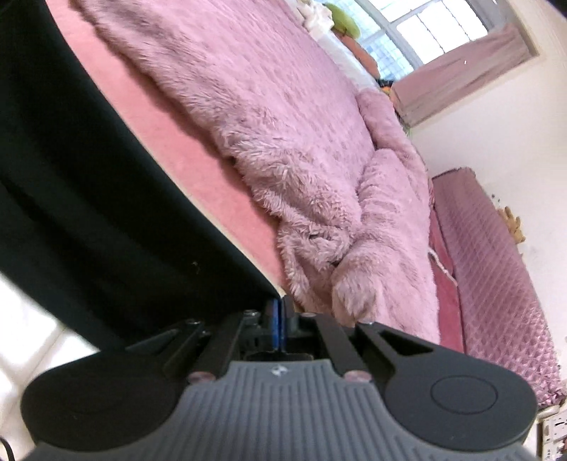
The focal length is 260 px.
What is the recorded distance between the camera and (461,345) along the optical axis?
0.86 meters

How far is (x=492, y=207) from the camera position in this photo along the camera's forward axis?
1.39m

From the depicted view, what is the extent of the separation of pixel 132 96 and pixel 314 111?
21.15 inches

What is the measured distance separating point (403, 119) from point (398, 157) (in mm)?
1084

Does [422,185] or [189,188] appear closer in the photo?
[189,188]

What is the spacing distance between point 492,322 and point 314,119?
110.6 cm

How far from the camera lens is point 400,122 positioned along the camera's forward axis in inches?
72.24

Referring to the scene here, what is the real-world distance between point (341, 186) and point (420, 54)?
2.66m

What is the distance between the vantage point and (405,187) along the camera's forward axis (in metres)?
0.71

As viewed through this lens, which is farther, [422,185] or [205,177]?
[422,185]

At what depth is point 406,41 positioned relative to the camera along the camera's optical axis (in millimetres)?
1902

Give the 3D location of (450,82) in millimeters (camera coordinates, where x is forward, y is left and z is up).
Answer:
(1456, -1287, 1189)

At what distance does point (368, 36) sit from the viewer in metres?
2.01

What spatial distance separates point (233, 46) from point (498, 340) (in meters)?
1.38

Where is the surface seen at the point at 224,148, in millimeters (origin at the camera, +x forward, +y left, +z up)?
(402, 91, 144)

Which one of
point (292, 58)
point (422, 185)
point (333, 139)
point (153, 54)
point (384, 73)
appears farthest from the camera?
point (384, 73)

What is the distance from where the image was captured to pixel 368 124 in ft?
4.23

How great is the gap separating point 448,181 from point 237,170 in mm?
2038

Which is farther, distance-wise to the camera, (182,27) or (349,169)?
(349,169)

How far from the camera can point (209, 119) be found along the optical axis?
372 mm

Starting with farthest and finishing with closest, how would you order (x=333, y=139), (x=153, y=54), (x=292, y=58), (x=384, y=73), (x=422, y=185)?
1. (x=384, y=73)
2. (x=422, y=185)
3. (x=292, y=58)
4. (x=333, y=139)
5. (x=153, y=54)

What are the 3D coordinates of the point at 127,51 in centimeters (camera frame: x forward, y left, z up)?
(31.3, 26.5, 32.2)

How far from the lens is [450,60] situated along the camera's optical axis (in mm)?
1391
